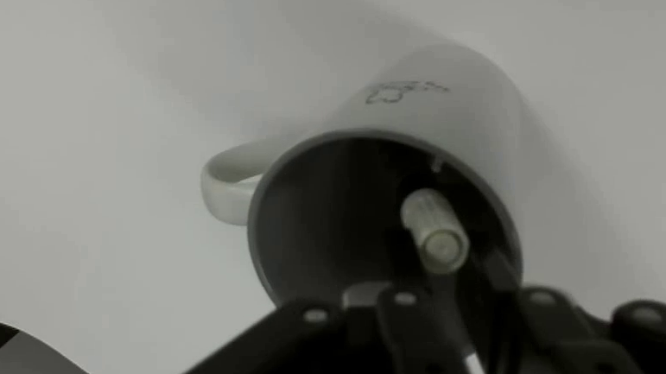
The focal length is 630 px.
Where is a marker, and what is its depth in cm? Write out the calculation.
Pixel: (434, 225)
Edge pixels: (413, 242), (459, 220)
Size in the image = √((459 - 413)² + (242 - 220)²) = 51 px
Real size ≈ 1.4 cm
Distance = focal length × real size / size in the image = 630 × 1.4 / 51 = 17.3 cm
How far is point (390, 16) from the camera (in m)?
0.284
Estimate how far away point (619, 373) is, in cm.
9.7
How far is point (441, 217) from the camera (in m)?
0.169
